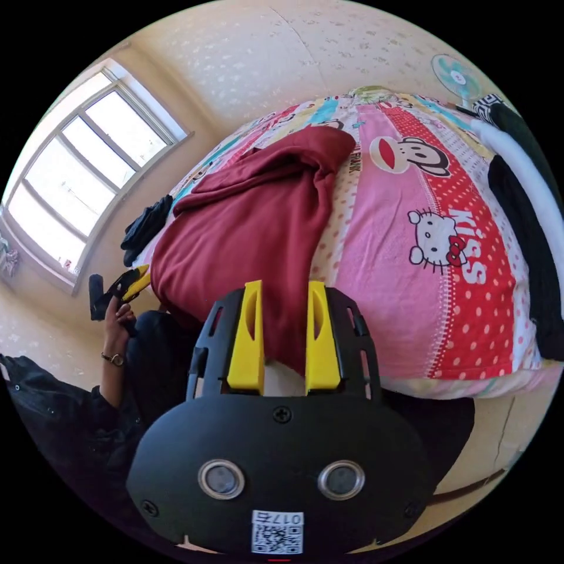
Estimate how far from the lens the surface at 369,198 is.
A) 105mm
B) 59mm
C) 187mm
C

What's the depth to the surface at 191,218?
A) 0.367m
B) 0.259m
A

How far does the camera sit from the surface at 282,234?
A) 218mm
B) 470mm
A

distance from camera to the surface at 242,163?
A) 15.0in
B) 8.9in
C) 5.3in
A

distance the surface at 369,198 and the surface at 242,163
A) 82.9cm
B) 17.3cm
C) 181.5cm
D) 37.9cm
D

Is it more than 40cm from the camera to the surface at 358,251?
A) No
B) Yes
A

